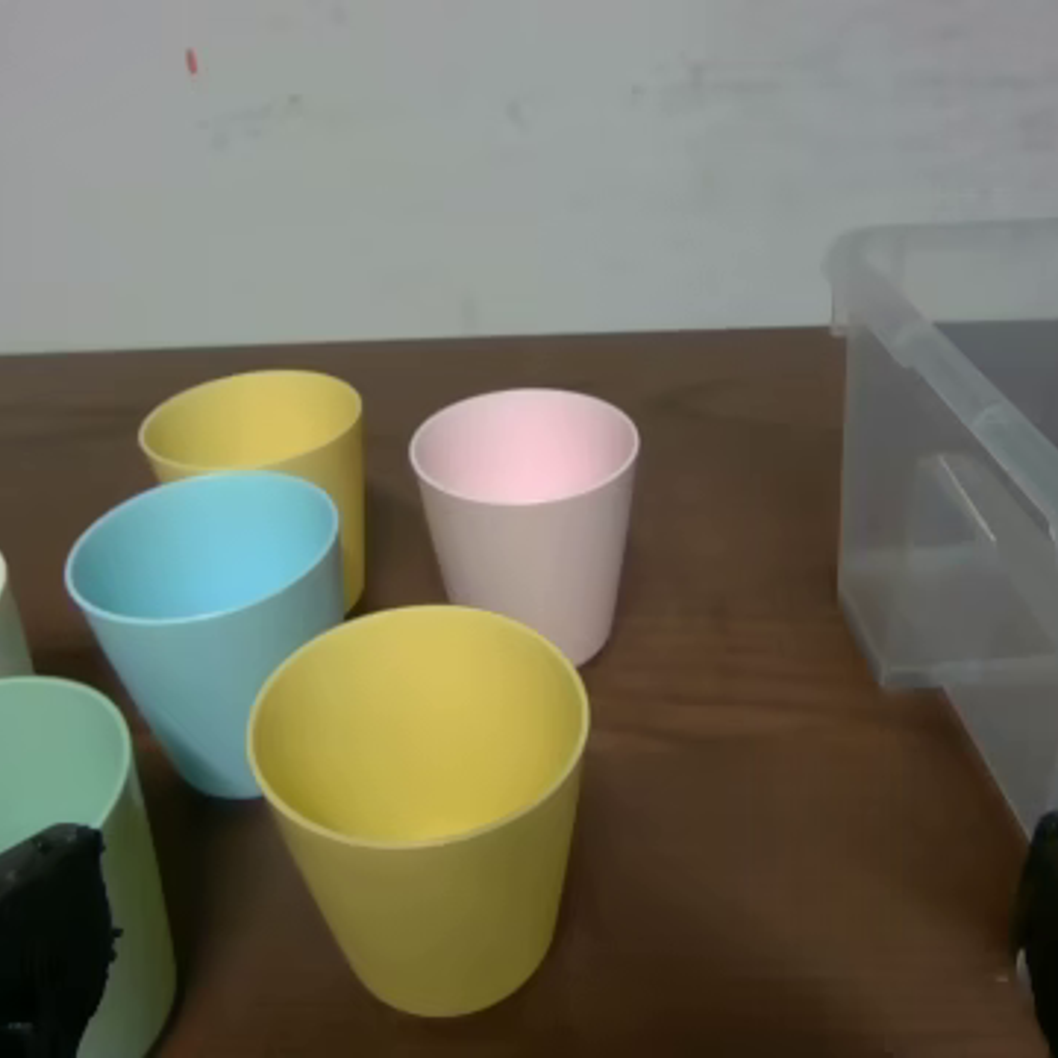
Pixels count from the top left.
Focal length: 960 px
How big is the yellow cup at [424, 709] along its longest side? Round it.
10 cm.
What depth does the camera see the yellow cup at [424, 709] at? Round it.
25 cm.
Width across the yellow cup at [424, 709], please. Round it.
7 cm.
